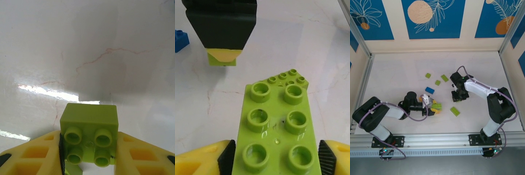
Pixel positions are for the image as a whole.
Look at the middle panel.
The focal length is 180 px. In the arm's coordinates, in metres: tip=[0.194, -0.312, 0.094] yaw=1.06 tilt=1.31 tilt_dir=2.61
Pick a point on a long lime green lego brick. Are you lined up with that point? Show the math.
Long lime green lego brick: pixel (275, 133)
Spot straight below the gripper: (277, 149)
Offset right in the picture ≈ -0.002 m
Offset up in the picture ≈ -0.006 m (measured in the arm's xy plane; from this camera angle, the point appears above the landing spot)
Picture right, in the arm's axes = (cos(yaw), sin(yaw)) = (cos(1.06), sin(1.06)) = (0.489, 0.872)
Picture up, in the arm's axes = (-sin(yaw), cos(yaw)) = (-0.872, 0.489)
Move = offset right × picture right + offset up × picture up = -0.002 × (0.489, 0.872) + (-0.006) × (-0.872, 0.489) = (0.004, -0.005) m
Target = tip + move = (0.194, -0.312) + (0.004, -0.005) = (0.198, -0.317) m
Distance to move = √(0.004² + (-0.005)²) = 0.006 m
Lined up (within 0.02 m)? 0.006 < 0.02, so yes
